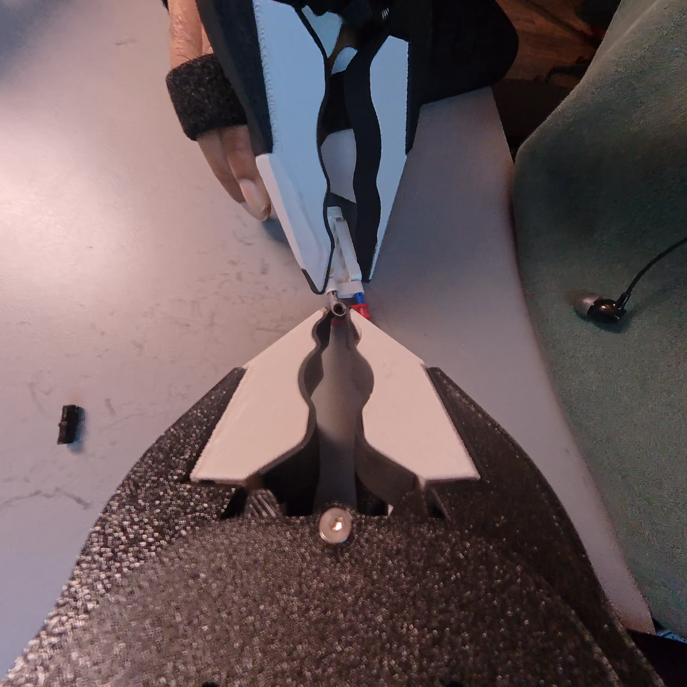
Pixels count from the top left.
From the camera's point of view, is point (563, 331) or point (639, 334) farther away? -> point (563, 331)
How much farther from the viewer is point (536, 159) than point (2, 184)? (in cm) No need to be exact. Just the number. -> 4
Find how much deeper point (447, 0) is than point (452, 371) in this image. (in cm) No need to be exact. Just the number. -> 6
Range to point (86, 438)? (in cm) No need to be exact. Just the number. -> 12
